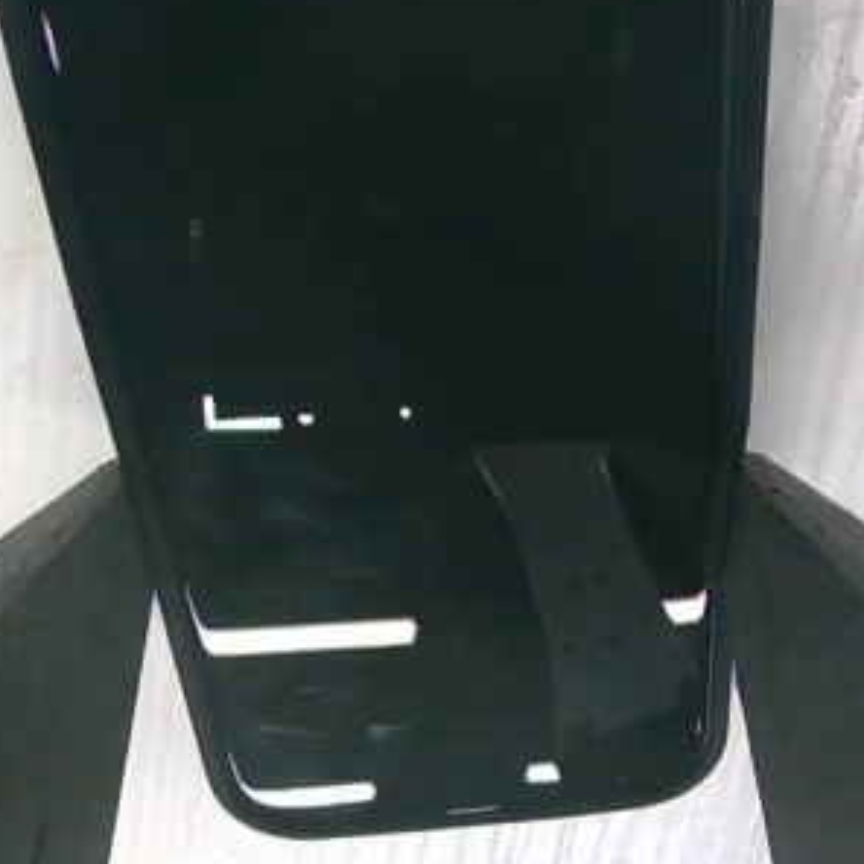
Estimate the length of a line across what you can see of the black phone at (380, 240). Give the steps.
Physical span: about 7.5 cm
Edge pixels: (68, 269), (757, 207)
Span in the image = sqrt((757 - 68)^2 + (269 - 207)^2) = 692 px
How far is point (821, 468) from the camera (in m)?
0.17
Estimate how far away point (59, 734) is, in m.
0.11
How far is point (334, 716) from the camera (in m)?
0.15
